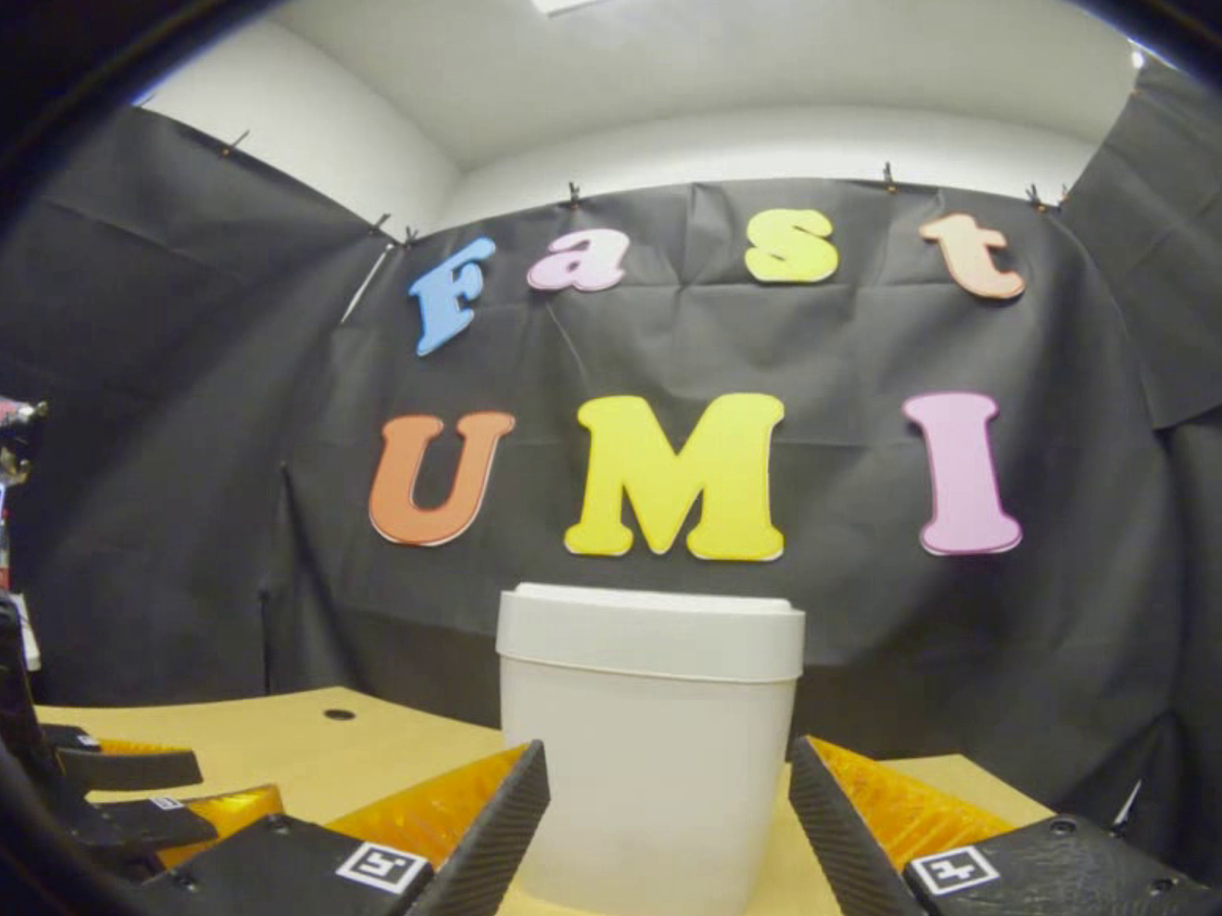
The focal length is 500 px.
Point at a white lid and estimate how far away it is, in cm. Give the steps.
Location: (612, 631)
Edges: (499, 624), (803, 643)
Size in pixels = sqrt((803 - 499)^2 + (643 - 624)^2) = 305 px
True size ≈ 18.3 cm
Distance = focal length * true size / size in pixels = 500 * 18.3 / 305 = 30.0 cm
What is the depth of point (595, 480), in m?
0.839
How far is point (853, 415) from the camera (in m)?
0.773
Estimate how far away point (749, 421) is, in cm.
80.7
